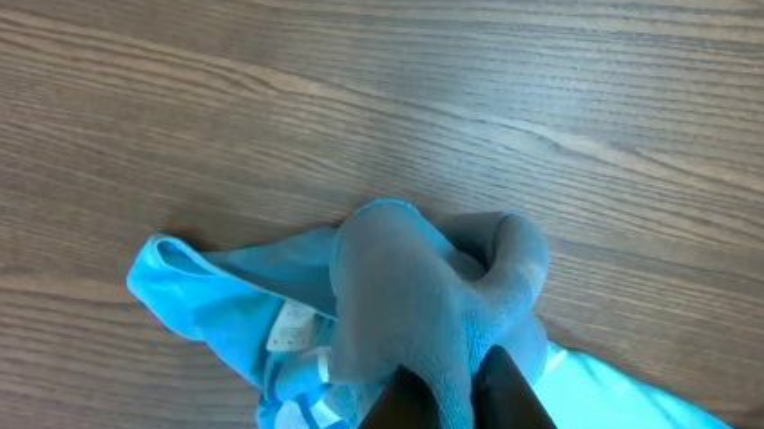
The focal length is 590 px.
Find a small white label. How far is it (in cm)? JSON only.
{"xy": [290, 337], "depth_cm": 37.3}
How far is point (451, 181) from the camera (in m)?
0.403
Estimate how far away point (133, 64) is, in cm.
38.4
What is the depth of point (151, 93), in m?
0.385
